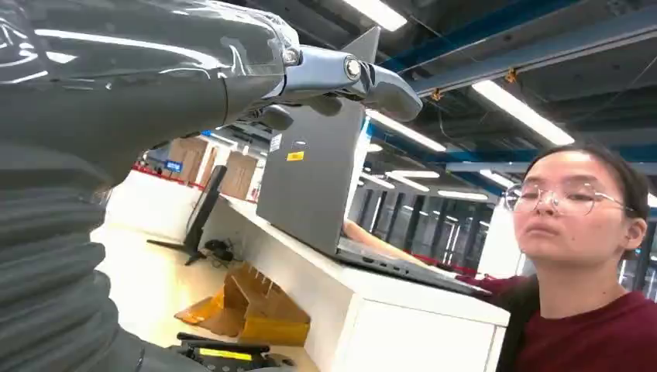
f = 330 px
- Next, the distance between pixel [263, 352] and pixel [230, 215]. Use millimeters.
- about 1230 mm
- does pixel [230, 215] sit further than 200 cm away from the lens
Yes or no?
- no
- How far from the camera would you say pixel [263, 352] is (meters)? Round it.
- about 0.51 m
